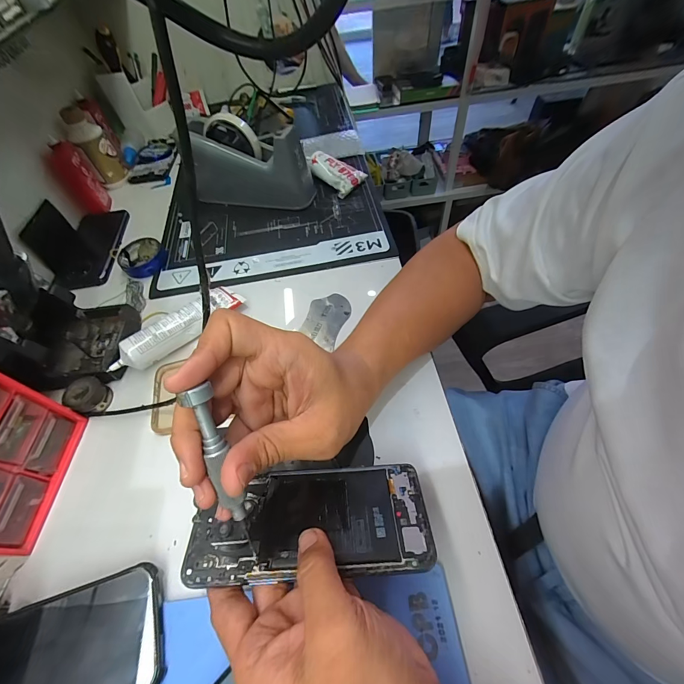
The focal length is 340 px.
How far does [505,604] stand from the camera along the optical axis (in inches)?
9.82

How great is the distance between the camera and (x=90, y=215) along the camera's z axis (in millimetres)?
546

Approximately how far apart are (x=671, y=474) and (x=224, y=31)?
1.690 feet

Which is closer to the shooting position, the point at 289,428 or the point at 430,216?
the point at 289,428

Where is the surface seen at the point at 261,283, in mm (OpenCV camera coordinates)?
(-109, -78, 455)

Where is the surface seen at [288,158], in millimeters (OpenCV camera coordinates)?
(-77, -261, 479)

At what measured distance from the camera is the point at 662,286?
0.704 feet

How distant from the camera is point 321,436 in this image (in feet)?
0.655

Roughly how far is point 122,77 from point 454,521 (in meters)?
0.863

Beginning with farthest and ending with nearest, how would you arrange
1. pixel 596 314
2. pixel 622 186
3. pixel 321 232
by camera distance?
1. pixel 321 232
2. pixel 596 314
3. pixel 622 186

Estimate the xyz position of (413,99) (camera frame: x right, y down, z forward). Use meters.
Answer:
(0.229, -0.781, 1.084)

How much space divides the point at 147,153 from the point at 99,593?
704mm

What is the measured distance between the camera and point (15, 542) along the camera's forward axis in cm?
28.2

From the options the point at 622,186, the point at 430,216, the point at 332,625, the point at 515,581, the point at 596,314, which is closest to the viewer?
the point at 332,625

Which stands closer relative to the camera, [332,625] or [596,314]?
[332,625]

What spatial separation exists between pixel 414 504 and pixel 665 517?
0.153 metres

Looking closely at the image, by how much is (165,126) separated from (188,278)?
0.478 metres

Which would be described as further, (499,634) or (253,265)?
(253,265)

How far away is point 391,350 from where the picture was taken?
0.276m

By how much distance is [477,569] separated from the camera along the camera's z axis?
262mm

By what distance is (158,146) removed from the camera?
2.174 ft

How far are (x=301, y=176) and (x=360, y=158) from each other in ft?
0.478

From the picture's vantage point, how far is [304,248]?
47.6 centimetres
